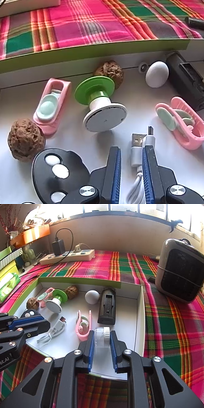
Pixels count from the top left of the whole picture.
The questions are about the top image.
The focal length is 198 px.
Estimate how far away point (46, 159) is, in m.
0.11
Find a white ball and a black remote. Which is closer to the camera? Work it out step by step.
White ball: pixel (157, 73), depth ≈ 17.7 cm
Black remote: pixel (56, 172), depth ≈ 11.1 cm
Depths: 11.1 < 17.7
Closer: black remote
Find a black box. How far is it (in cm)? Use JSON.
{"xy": [190, 84], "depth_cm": 17.6}
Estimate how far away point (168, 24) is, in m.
0.28
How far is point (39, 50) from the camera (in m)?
0.20
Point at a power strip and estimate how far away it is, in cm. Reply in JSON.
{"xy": [23, 3], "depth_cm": 25.1}
